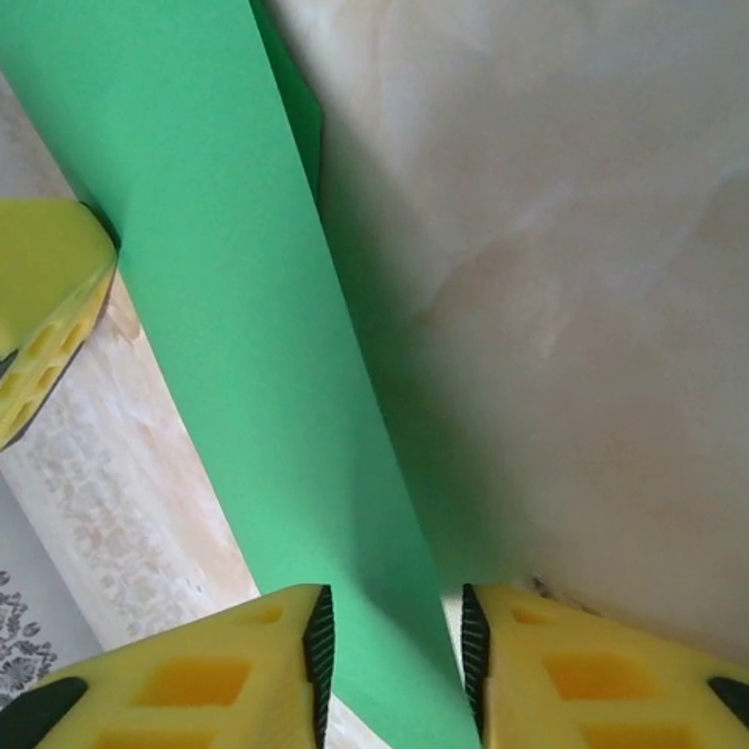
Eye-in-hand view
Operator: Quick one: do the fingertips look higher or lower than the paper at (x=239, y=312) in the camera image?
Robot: Lower
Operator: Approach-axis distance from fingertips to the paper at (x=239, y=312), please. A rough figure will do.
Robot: About 0.04 metres
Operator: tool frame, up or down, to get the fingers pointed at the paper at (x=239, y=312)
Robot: Up
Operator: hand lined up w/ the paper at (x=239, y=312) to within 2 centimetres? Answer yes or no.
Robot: No
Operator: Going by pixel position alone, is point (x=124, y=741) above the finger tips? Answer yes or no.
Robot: No
